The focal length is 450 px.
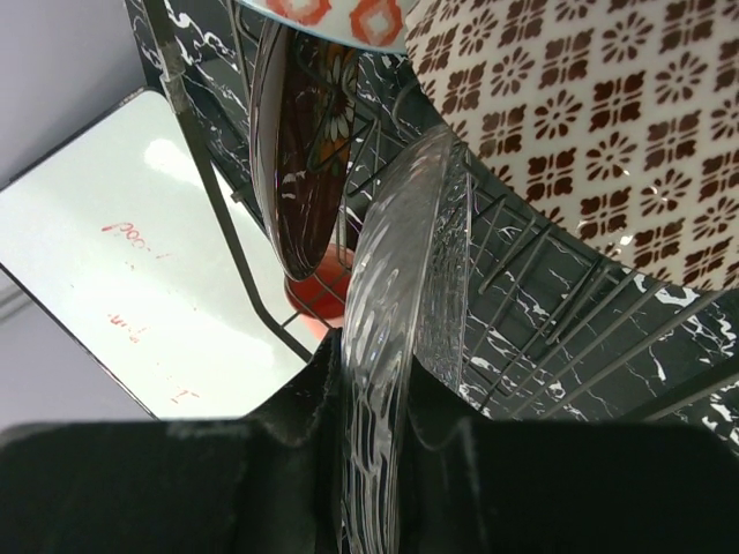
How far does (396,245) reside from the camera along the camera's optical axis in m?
0.123

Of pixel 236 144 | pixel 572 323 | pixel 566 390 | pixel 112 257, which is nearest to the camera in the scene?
pixel 572 323

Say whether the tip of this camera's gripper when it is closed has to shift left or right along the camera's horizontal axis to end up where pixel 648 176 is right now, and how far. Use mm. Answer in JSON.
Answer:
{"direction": "right", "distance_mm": 52}

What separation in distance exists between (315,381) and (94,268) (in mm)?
571

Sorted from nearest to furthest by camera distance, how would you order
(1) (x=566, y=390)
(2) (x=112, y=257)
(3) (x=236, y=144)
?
(1) (x=566, y=390) < (3) (x=236, y=144) < (2) (x=112, y=257)

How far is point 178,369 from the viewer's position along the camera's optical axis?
619 mm

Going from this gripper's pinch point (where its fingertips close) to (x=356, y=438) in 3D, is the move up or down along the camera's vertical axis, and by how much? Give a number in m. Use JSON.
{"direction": "down", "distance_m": 0.018}

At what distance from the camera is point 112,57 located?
520mm

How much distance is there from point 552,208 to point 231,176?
0.514m

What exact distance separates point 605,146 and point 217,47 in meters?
0.415

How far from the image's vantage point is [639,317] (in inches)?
10.56

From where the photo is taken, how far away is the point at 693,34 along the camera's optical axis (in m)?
0.077

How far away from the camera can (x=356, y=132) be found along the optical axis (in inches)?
13.52

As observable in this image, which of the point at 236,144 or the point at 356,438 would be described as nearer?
the point at 356,438

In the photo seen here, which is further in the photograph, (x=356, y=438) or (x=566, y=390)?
(x=566, y=390)

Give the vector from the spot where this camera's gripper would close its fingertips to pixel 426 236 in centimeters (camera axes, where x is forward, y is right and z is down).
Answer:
(-2.8, 1.6, -3.2)

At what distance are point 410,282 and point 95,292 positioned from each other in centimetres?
58.1

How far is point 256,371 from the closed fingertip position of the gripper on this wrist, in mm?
519

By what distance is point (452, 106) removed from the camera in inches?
3.77

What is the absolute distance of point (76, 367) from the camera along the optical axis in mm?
683

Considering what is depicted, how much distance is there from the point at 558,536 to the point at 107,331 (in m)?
0.669

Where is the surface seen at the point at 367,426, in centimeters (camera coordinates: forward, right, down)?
(10.7, -0.2, 3.4)

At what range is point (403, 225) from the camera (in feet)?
0.411

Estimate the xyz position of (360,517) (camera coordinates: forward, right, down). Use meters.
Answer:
(0.107, -0.003, 0.056)

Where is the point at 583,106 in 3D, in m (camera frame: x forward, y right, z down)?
(0.083, 0.039, -0.033)

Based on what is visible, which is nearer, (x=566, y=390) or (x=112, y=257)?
(x=566, y=390)

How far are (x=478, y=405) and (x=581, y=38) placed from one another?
0.471 meters
